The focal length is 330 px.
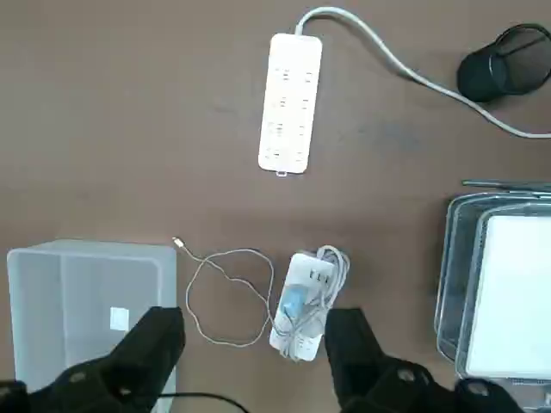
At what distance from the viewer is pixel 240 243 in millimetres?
589

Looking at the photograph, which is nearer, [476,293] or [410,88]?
[476,293]

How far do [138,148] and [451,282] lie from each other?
0.567 m

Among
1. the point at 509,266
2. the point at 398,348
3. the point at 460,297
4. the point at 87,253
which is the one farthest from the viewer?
the point at 398,348

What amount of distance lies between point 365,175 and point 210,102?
285 millimetres

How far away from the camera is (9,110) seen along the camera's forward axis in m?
0.562

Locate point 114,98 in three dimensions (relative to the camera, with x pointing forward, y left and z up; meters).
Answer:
(0.552, 0.273, 0.187)

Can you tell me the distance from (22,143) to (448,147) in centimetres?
72.4

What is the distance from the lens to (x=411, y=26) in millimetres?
519

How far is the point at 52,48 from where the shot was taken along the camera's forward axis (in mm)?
542

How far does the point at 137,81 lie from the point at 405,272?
0.563 meters

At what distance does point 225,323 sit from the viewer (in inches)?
24.23

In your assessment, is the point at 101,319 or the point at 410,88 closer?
the point at 410,88

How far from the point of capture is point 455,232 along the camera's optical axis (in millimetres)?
499

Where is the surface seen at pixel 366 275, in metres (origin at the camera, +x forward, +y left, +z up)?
(0.592, -0.157, -0.117)

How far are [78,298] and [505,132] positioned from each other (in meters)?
0.801

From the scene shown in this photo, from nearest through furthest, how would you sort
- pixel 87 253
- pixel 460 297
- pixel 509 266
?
pixel 509 266 → pixel 87 253 → pixel 460 297

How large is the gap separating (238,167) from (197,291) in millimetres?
238

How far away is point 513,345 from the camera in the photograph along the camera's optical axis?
1.413 feet

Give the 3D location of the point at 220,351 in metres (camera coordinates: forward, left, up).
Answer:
(0.625, 0.108, -0.267)

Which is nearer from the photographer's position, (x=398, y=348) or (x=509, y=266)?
(x=509, y=266)

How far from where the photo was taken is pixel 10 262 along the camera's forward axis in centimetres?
48.9

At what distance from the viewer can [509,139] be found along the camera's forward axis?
1.785ft
